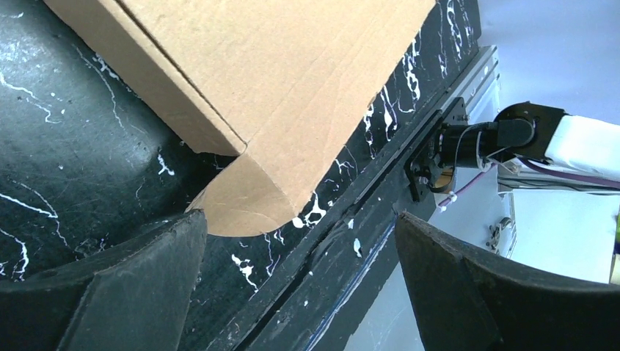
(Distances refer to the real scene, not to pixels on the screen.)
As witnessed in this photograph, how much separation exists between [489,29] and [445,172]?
325 mm

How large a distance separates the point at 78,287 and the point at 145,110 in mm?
153

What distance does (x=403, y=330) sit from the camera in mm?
465

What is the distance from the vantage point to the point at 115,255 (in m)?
0.088

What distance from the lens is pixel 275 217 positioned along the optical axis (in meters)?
0.197

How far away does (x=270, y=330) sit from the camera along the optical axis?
286 millimetres

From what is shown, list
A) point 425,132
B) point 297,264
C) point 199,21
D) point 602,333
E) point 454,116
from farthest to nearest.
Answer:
point 454,116 → point 425,132 → point 297,264 → point 199,21 → point 602,333

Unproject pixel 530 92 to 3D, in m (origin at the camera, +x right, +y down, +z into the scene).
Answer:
(0.443, -0.167, 0.639)

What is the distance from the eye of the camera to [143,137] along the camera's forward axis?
0.193 m

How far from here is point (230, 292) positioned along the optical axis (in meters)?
0.248

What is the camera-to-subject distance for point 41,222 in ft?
0.529

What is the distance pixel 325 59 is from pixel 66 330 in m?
0.194

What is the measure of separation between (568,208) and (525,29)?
2.647m

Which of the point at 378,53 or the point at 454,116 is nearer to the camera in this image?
the point at 378,53

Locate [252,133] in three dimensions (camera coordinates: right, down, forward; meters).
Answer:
(-0.032, -0.023, 0.175)

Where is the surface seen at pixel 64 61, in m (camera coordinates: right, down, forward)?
(-0.129, -0.060, 0.163)

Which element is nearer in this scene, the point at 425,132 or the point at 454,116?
the point at 425,132

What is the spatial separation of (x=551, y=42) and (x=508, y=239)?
1.581 feet

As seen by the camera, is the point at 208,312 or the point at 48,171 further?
the point at 208,312

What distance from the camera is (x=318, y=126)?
21.2 cm

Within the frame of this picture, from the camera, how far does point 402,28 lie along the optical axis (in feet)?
0.901

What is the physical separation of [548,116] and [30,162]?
1.591 ft

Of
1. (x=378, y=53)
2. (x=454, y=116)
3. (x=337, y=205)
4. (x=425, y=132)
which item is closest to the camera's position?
(x=378, y=53)
